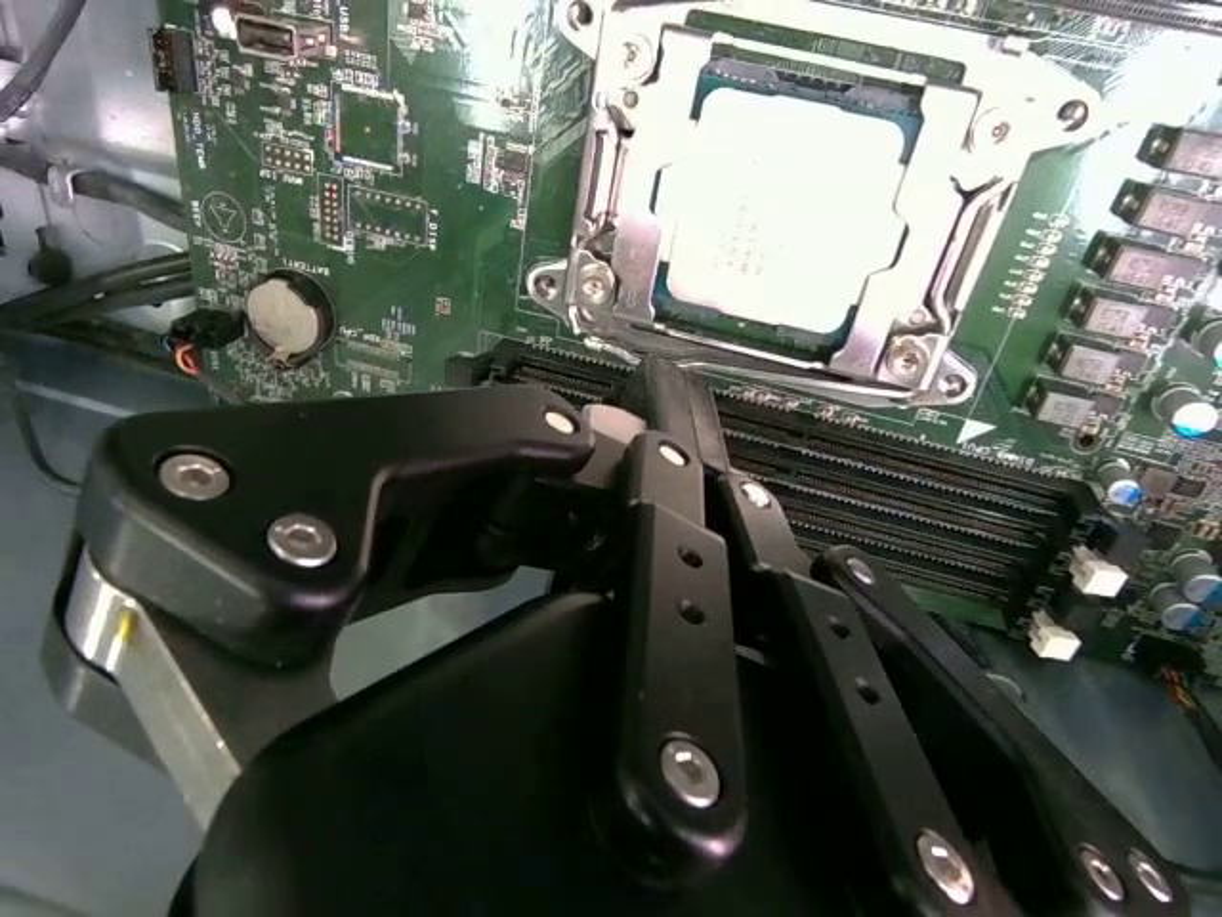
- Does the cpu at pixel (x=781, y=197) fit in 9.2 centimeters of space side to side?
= yep
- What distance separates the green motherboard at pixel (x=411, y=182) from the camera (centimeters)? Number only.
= 17.2
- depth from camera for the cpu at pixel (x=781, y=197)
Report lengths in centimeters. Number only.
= 14.9
